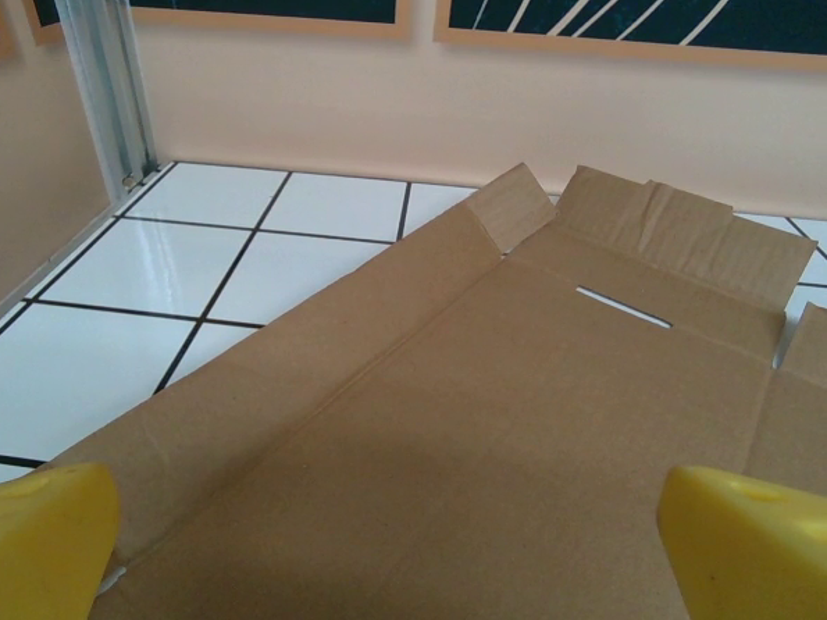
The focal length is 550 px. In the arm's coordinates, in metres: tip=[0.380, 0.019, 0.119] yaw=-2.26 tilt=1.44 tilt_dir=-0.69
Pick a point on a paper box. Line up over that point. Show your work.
Paper box: at (494, 416)
Spot straight below the gripper: below the image
Offset right in the image ≈ 0.055 m
Offset up in the image ≈ 0.120 m
Image right, in the arm's axes = (cos(yaw), sin(yaw)) = (cos(-2.26), sin(-2.26)) = (-0.636, -0.772)
Image up, in the arm's axes = (-sin(yaw), cos(yaw)) = (0.772, -0.636)
Move = offset right × image right + offset up × image up = 0.055 × (-0.636, -0.772) + 0.120 × (0.772, -0.636) = (0.058, -0.119) m
New position = tip + move = (0.380, 0.019) + (0.058, -0.119) = (0.438, -0.100) m
Distance to move = √(0.058² + (-0.119)²) = 0.132 m
Already lined up (within 0.02 m)? 0.132 ≥ 0.02, so no
